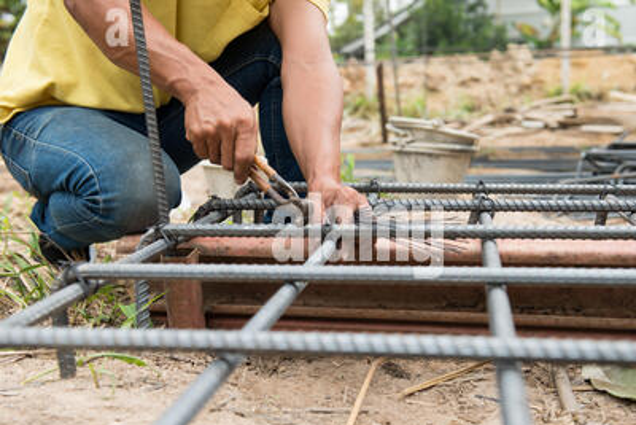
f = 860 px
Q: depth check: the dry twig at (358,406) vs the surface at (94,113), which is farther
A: surface at (94,113)
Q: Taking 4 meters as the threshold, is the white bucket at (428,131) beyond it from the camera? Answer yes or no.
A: no
